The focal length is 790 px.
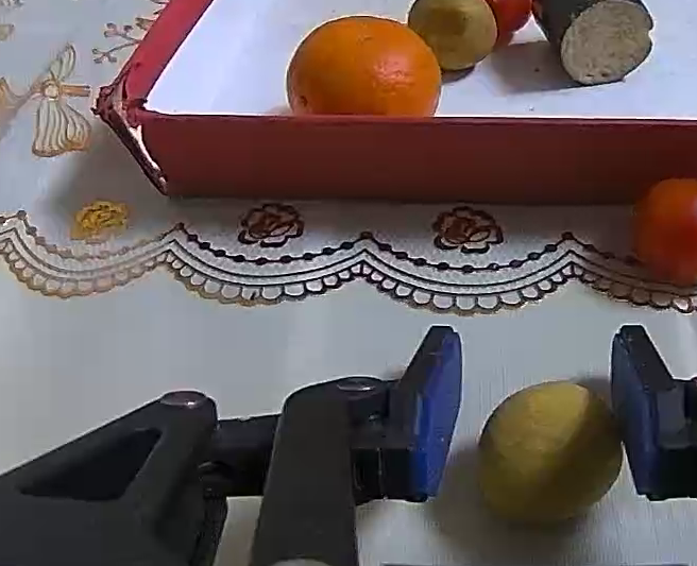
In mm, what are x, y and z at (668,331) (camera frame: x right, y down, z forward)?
(75, 13, 179)

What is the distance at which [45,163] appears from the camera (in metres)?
0.245

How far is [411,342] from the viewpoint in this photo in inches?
7.34

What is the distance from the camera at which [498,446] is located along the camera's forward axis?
13.6 centimetres

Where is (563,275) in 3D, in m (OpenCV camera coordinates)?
(0.054, -0.001, 0.196)

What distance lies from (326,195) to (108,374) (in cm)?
7.7

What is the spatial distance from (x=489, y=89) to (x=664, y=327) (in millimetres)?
110

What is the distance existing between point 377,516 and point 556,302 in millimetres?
72

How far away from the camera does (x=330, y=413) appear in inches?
3.85

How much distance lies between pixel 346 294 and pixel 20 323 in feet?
0.289

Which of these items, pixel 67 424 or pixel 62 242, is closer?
pixel 67 424

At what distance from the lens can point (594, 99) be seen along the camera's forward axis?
9.64 inches

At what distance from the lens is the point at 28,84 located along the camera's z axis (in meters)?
0.288

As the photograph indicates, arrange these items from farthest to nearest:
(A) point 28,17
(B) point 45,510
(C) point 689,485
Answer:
(A) point 28,17, (C) point 689,485, (B) point 45,510

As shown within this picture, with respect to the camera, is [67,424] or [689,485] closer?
[689,485]

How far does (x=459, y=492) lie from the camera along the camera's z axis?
0.156 metres

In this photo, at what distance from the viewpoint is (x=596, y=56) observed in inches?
9.53

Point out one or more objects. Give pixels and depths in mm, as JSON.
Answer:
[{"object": "yellow fruit", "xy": [549, 450], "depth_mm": 131}]
